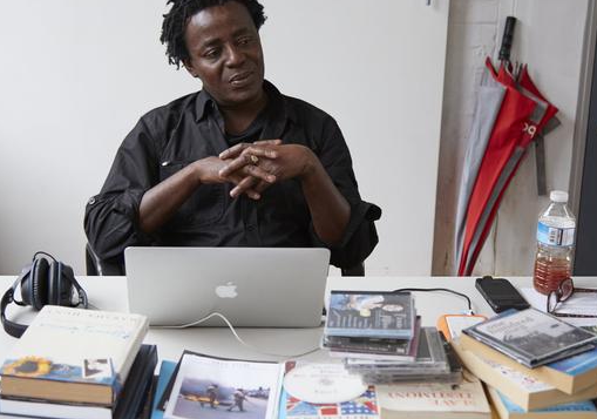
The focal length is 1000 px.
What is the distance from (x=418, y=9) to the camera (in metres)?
3.38

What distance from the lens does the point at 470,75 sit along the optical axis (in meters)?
3.51

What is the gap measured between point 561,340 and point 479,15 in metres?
2.08

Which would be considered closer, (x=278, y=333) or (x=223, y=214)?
(x=278, y=333)

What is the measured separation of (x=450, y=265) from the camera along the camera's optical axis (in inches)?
147

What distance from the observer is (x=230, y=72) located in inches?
87.1

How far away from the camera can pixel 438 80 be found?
11.3 ft

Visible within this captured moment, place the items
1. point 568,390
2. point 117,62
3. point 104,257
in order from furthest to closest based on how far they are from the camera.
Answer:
point 117,62, point 104,257, point 568,390

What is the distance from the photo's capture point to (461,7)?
345 centimetres

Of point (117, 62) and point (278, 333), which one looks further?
point (117, 62)

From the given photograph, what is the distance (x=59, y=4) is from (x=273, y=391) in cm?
204

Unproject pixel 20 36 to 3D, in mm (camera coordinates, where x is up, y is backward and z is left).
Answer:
(572, -3275, 922)

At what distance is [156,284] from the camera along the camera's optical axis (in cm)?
181

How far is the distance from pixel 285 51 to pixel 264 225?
1.25 m

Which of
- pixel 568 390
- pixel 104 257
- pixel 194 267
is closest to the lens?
pixel 568 390

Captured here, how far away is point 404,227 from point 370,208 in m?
1.38

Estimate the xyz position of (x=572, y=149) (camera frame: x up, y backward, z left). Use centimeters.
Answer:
(21, -357, -96)

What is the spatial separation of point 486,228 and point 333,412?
211cm

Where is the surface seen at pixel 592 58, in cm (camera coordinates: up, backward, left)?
(52, -348, -100)

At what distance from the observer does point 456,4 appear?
136 inches

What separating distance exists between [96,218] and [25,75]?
1.33 metres

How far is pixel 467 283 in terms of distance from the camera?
7.03 feet

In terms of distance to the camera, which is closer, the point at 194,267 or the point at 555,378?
the point at 555,378
